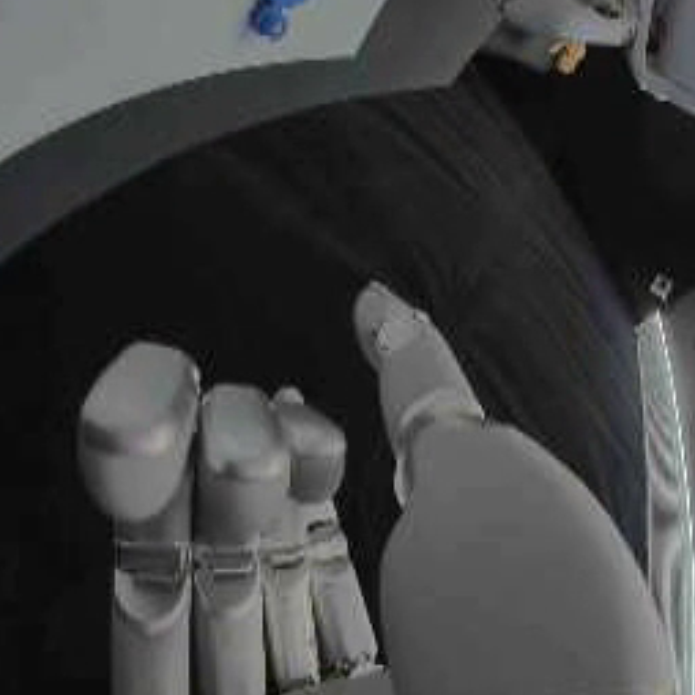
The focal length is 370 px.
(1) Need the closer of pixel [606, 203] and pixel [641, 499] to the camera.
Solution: Should be pixel [641, 499].
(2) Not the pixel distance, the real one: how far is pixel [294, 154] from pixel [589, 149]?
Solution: Around 2.21 m, point to point.
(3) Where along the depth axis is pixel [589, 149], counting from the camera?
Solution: 2.10 m.
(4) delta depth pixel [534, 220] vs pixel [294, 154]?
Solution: Just about 0.80 m.
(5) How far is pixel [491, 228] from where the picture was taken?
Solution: About 1.38 m.
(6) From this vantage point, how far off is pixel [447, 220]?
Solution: 1.21 m, roughly.
